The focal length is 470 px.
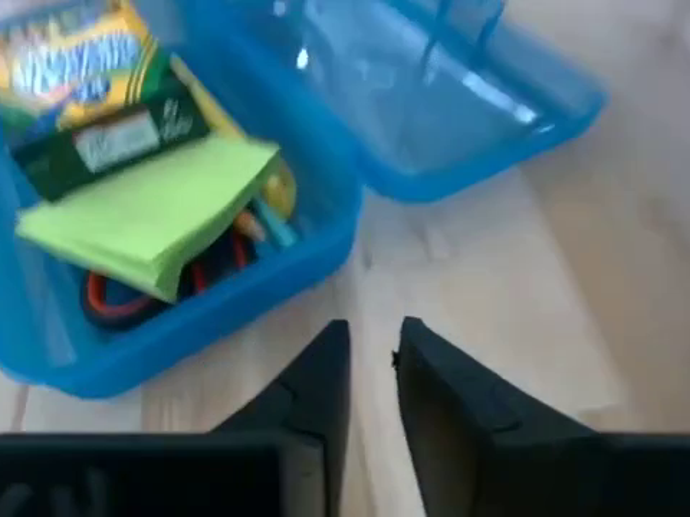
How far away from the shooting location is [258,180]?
0.193 metres

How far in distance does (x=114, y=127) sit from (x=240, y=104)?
0.093m

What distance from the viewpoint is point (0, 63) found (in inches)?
7.78

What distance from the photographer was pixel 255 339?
0.613 feet

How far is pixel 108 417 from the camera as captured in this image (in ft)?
0.559

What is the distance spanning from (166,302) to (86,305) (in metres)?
0.033

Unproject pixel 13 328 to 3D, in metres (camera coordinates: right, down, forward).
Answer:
(-0.131, 0.028, 0.180)

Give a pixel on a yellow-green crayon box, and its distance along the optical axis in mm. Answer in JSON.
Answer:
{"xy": [81, 86], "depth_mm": 189}

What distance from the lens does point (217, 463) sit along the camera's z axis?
0.115ft

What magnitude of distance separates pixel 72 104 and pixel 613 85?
0.914 feet

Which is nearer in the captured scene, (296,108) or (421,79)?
(296,108)

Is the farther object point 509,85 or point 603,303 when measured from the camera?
point 509,85

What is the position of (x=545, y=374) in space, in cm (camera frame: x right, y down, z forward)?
(7.5, 4.4, 17.8)

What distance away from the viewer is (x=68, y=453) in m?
0.035

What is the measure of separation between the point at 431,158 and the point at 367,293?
0.281 feet

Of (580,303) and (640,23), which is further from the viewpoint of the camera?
(640,23)

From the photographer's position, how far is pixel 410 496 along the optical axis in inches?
6.14

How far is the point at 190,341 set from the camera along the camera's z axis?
177 millimetres
